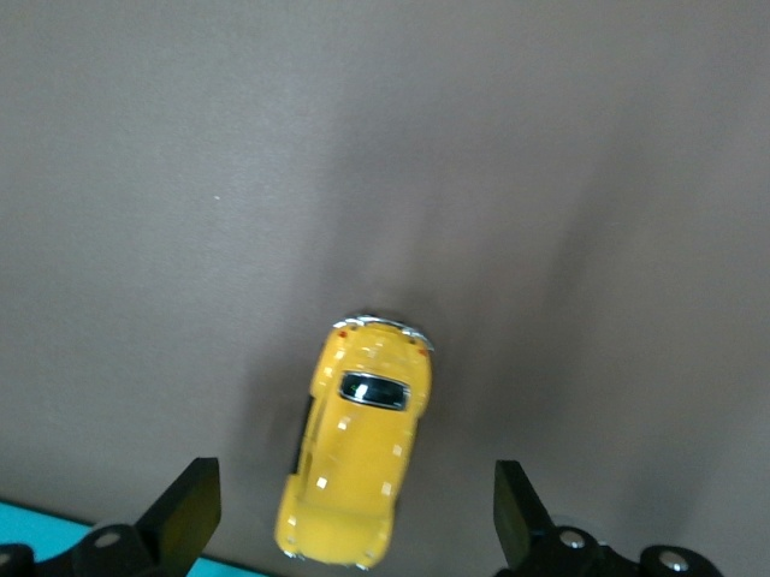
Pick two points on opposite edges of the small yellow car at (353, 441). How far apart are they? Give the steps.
Real size ≈ 4.0 cm
Edges: (305, 429), (409, 456)
Size in pixels = √((409 − 305)² + (456 − 429)²) = 107 px
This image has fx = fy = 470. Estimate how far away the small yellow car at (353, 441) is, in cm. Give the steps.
Distance = focal length × real size ÷ size in pixels = 470 × 4.0 ÷ 107 = 17.6 cm
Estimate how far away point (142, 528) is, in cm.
11.3
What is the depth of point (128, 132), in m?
0.180
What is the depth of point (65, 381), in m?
0.193
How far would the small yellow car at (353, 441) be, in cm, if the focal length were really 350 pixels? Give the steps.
Distance = focal length × real size ÷ size in pixels = 350 × 4.0 ÷ 107 = 13.1 cm
